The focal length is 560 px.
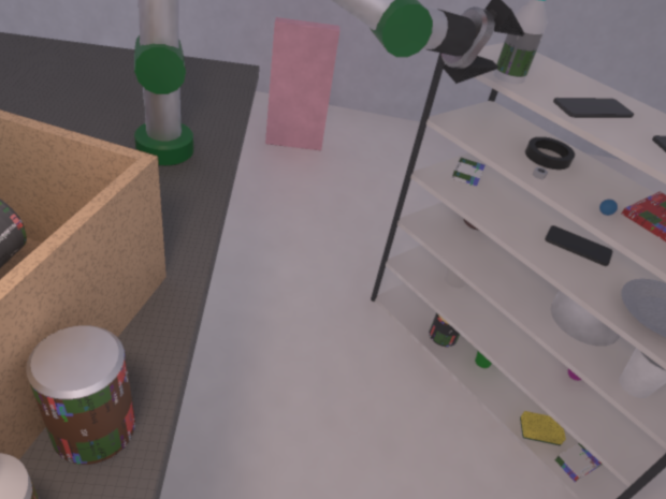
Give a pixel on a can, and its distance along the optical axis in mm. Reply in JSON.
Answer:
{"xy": [83, 393], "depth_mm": 414}

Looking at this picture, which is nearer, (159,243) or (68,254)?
(68,254)

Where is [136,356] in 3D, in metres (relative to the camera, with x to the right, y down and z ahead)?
(-0.207, 0.114, 0.575)

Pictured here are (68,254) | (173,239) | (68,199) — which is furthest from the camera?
(173,239)

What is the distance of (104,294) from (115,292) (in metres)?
0.020

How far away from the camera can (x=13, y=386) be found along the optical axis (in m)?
0.436

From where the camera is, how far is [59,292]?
1.514ft

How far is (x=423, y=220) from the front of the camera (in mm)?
1587

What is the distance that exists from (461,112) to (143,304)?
3.426 ft

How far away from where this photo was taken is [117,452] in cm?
48.6

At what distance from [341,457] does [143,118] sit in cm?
90.3

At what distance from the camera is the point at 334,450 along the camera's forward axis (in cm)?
135.6

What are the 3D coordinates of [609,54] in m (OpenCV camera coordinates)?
(1.186, -0.838, 2.477)

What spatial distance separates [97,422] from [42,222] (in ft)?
1.040

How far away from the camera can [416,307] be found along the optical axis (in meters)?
1.763

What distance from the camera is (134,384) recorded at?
54.9 centimetres

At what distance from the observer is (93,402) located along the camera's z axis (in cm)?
42.5
